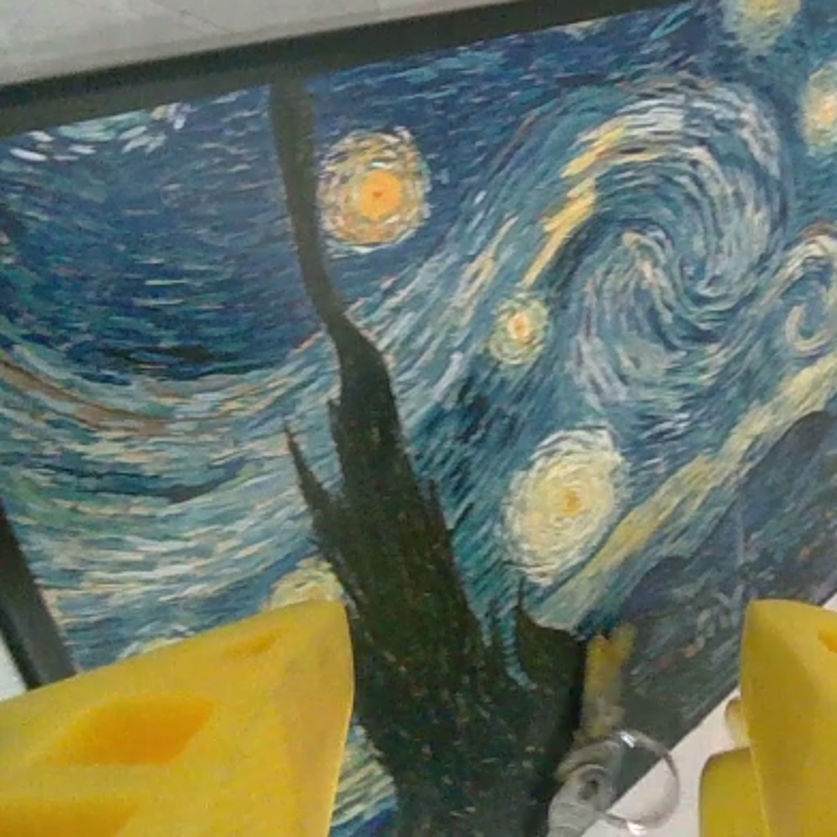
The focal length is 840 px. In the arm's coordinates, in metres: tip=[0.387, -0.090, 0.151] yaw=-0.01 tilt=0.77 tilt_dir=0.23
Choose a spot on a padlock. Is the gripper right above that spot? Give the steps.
Padlock: pixel (611, 790)
Spot straight below the gripper: (327, 498)
Error right in the image ≈ 0.064 m
Error up in the image ≈ -0.099 m
Image right, in the arm's axes = (cos(yaw), sin(yaw)) = (cos(-0.01), sin(-0.01)) = (1.000, -0.010)
Image up, in the arm's axes = (-sin(yaw), cos(yaw)) = (0.010, 1.000)
Move = error right × image right + error up × image up = 0.064 × (1.000, -0.010) + (-0.099) × (0.010, 1.000) = (0.063, -0.100) m
Target = tip + move = (0.387, -0.090) + (0.063, -0.100) = (0.450, -0.190) m
Distance to move = √(0.063² + (-0.100)²) = 0.118 m
Lined up (within 0.02 m)? 0.118 ≥ 0.02, so no
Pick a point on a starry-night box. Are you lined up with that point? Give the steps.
Starry-night box: pixel (724, 238)
Spot straight below the gripper: (327, 498)
Error right in the image ≈ 0.092 m
Error up in the image ≈ 0.027 m
Image right, in the arm's axes = (cos(yaw), sin(yaw)) = (cos(-0.01), sin(-0.01)) = (1.000, -0.010)
Image up, in the arm's axes = (-sin(yaw), cos(yaw)) = (0.010, 1.000)
Move = error right × image right + error up × image up = 0.092 × (1.000, -0.010) + 0.027 × (0.010, 1.000) = (0.092, 0.026) m
Target = tip + move = (0.387, -0.090) + (0.092, 0.026) = (0.479, -0.064) m
Distance to move = √(0.092² + 0.026²) = 0.096 m
Lined up (within 0.02 m)? 0.096 ≥ 0.02, so no
